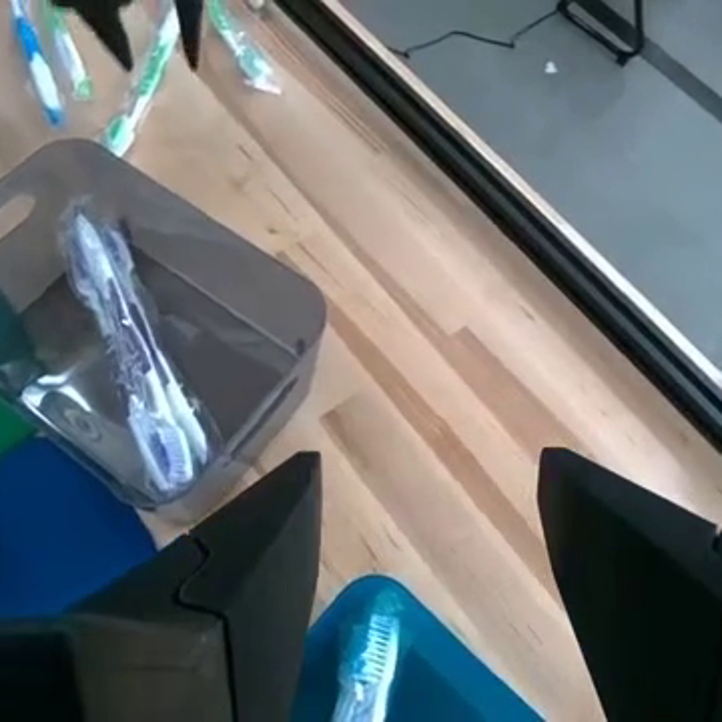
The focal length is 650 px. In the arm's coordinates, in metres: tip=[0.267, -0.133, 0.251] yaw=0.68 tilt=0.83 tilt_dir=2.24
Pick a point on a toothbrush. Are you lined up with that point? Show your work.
Toothbrush: at (370, 662)
Spot straight below the gripper: (398, 609)
Offset right in the picture ≈ -0.013 m
Offset up in the picture ≈ -0.022 m
Picture right, in the arm's axes = (cos(yaw), sin(yaw)) = (cos(0.68), sin(0.68)) = (0.778, 0.629)
Picture up, in the arm's axes = (-sin(yaw), cos(yaw)) = (-0.629, 0.778)
Move = offset right × picture right + offset up × picture up = -0.013 × (0.778, 0.629) + (-0.022) × (-0.629, 0.778) = (0.004, -0.025) m
New position = tip + move = (0.267, -0.133) + (0.004, -0.025) = (0.271, -0.158) m
Length of the move = √(0.004² + (-0.025)²) = 0.025 m
Lined up (within 0.02 m)? 0.025 ≥ 0.02, so no
